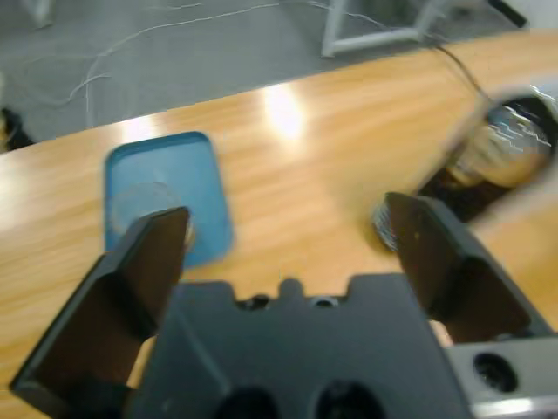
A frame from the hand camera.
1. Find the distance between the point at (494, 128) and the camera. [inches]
around 9.9 inches
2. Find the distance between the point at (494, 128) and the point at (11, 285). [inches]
around 23.6 inches
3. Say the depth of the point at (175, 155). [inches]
around 16.7 inches
